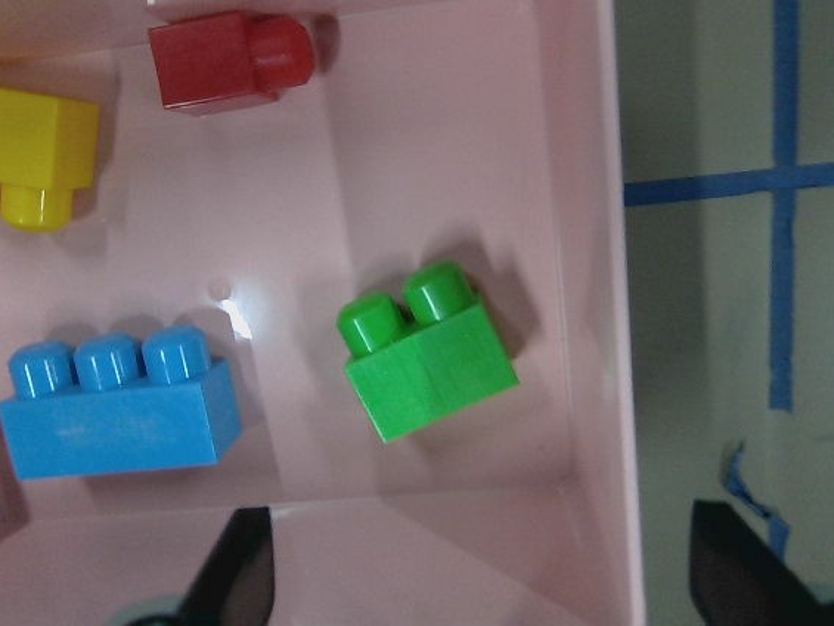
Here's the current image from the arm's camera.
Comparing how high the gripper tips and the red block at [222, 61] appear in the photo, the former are lower.
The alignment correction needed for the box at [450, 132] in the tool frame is 0.2 cm to the left and 10.2 cm up.
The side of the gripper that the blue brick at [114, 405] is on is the left.
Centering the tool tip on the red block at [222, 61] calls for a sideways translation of 8.9 cm to the left.
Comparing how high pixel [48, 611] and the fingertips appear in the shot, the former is lower.
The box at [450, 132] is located 17.6 cm from the end effector's fingertips.
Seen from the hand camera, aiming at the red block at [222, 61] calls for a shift up.
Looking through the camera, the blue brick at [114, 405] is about 29.3 cm away.
